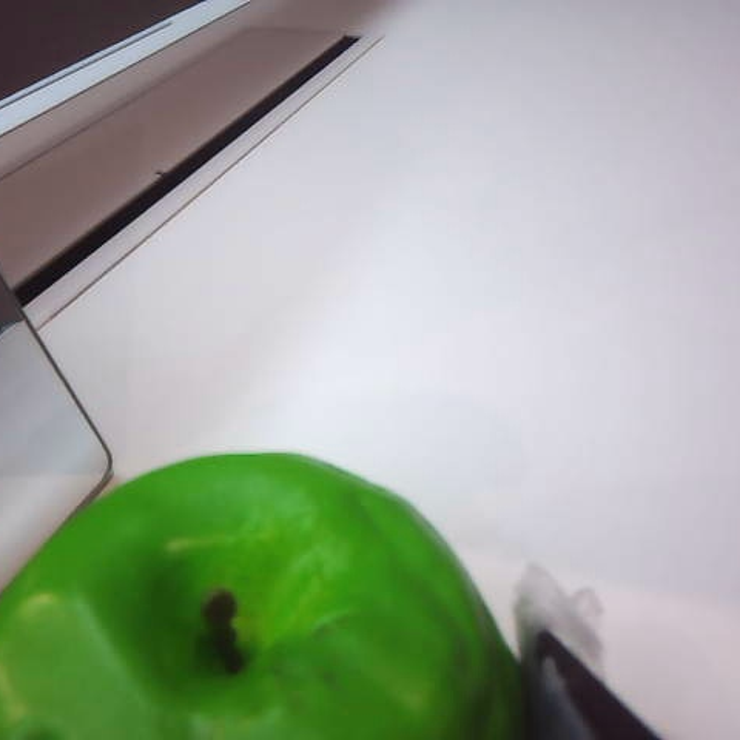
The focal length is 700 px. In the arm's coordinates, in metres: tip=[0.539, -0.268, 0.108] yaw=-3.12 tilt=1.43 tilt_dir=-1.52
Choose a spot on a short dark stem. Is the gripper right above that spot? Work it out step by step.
Short dark stem: pixel (222, 605)
Going straight down, the gripper lands at: (243, 652)
Offset right in the picture ≈ -0.002 m
Offset up in the picture ≈ 0.003 m
Picture right, in the arm's axes = (cos(yaw), sin(yaw)) = (cos(-3.12), sin(-3.12)) = (-1.000, -0.022)
Picture up, in the arm's axes = (-sin(yaw), cos(yaw)) = (0.022, -1.000)
Move = offset right × picture right + offset up × picture up = -0.002 × (-1.000, -0.022) + 0.003 × (0.022, -1.000) = (0.002, -0.003) m
Target = tip + move = (0.539, -0.268) + (0.002, -0.003) = (0.541, -0.271) m
Length of the move = √(0.002² + (-0.003)²) = 0.004 m
Lined up (within 0.02 m)? 0.004 < 0.02, so yes
